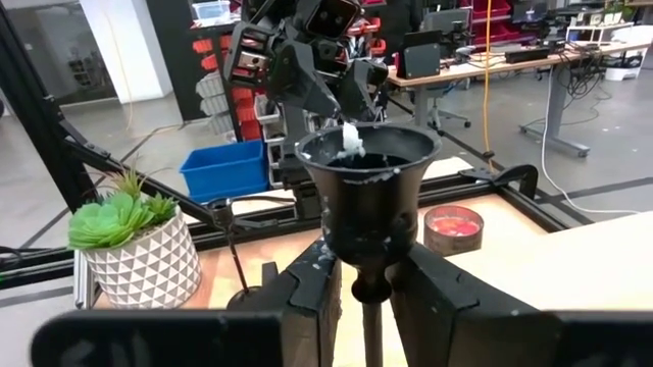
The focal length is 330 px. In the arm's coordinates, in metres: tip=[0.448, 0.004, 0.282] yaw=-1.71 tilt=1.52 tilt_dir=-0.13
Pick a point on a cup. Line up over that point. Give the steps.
Cup: pixel (364, 289)
Going straight down, the gripper lands at: (360, 242)
Error right in the picture ≈ -0.001 m
Error up in the picture ≈ -0.021 m
Picture right, in the arm's axes = (cos(yaw), sin(yaw)) = (cos(-1.71), sin(-1.71)) = (-0.139, -0.990)
Picture up, in the arm's axes = (-sin(yaw), cos(yaw)) = (0.990, -0.139)
Move = error right × picture right + error up × picture up = -0.001 × (-0.139, -0.990) + (-0.021) × (0.990, -0.139) = (-0.021, 0.004) m
Target = tip + move = (0.448, 0.004) + (-0.021, 0.004) = (0.427, 0.008) m
Distance to move = √((-0.021)² + 0.004²) = 0.021 m
Lined up before the move (within 0.02 m)? 0.021 ≥ 0.02, so no
